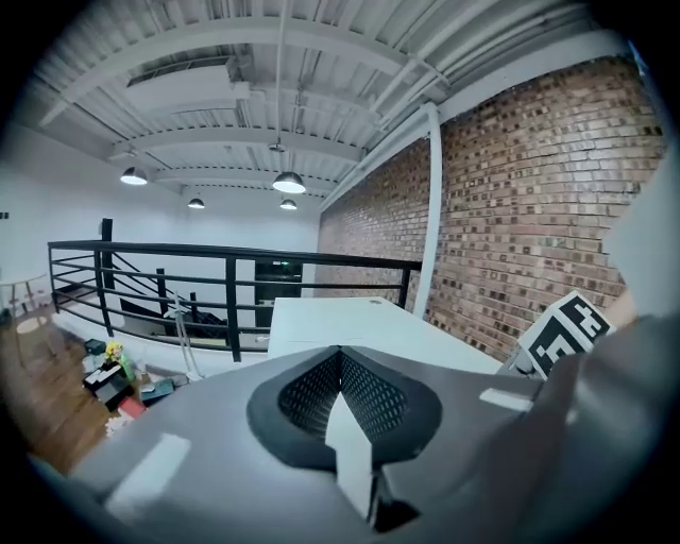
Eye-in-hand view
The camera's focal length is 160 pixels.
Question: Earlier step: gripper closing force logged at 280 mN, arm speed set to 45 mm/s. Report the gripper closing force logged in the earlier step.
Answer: The logged gripper closing force was 280 mN.

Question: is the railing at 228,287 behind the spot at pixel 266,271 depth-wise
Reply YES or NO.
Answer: NO.

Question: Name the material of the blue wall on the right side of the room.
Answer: It's not blue; it's reddish-brown brick.

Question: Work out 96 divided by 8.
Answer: 12

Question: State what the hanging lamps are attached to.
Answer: The ceiling

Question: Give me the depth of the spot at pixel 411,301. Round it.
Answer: About 1.6 m.

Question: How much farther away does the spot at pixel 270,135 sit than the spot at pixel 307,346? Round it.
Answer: About 1.7 m.

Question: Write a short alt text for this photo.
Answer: A wide-angle gripper view of a loft-like room with a railing, hanging lamps and a long wall.

